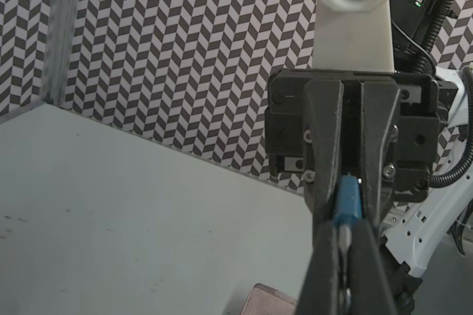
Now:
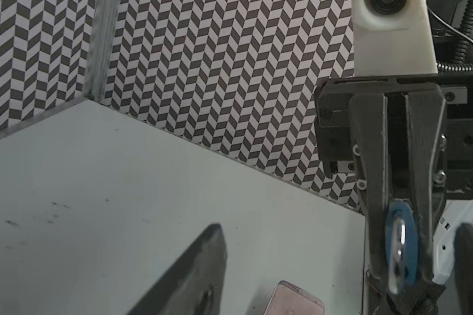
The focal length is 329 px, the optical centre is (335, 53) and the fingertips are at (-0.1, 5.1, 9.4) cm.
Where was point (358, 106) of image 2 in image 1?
[313, 91]
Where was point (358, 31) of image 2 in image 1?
[321, 12]
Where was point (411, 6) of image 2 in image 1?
out of view
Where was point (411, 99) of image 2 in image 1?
[367, 87]
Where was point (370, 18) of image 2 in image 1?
out of view
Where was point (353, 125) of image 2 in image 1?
[306, 111]
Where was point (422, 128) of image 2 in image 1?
[376, 119]
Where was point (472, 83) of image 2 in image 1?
[426, 83]
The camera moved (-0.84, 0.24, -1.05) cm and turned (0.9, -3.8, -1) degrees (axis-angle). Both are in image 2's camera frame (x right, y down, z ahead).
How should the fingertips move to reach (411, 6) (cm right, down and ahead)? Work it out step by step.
Same point in image 1: out of view, so can't triangulate
Depth ≈ 15.7 cm
Right of the camera = (x - centre x) * depth / focal length = (411 - 335) * 15.7 / 329 = 3.6 cm
Down from the camera = (y - centre y) * depth / focal length = (6 - 53) * 15.7 / 329 = -2.2 cm
Offset = (right, down, depth) - fingertips = (3.6, -2.2, 15.7) - (-0.1, 5.1, 9.4) = (3.7, -7.3, 6.3) cm
Between the fingers? no
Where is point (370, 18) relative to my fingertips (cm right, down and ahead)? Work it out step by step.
Same point in image 1: out of view, so can't triangulate
Depth ≈ 16.3 cm
Right of the camera = (x - centre x) * depth / focal length = (370 - 335) * 16.3 / 329 = 1.7 cm
Down from the camera = (y - centre y) * depth / focal length = (18 - 53) * 16.3 / 329 = -1.7 cm
Offset = (right, down, depth) - fingertips = (1.7, -1.7, 16.3) - (-0.1, 5.1, 9.4) = (1.8, -6.8, 6.9) cm
Between the fingers? no
